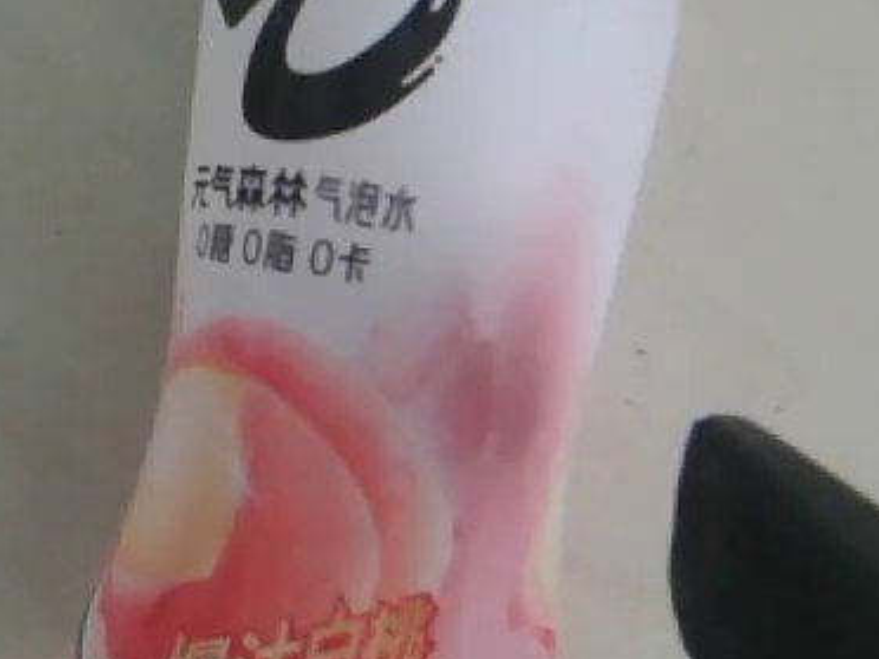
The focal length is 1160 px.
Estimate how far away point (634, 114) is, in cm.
14.7
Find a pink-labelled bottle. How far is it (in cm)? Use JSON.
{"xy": [438, 36], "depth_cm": 13.8}
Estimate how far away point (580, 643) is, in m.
0.187
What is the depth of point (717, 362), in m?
0.195
